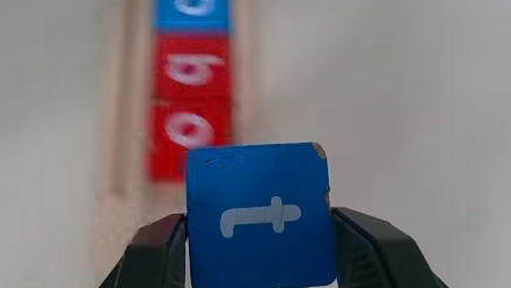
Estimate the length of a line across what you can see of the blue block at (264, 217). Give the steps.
Real size: about 3.1 cm
Opposite edges: (188, 222), (329, 213)
Size in pixels = sqrt((329 - 188)^2 + (222 - 213)^2) = 141 px
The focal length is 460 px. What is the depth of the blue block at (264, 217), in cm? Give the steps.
Depth = focal length * real size / size in pixels = 460 * 3.1 / 141 = 10.1 cm
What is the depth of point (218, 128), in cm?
18.4
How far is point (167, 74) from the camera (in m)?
0.191
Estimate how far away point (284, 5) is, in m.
0.209
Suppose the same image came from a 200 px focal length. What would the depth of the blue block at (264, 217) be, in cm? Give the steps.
Depth = focal length * real size / size in pixels = 200 * 3.1 / 141 = 4.4 cm
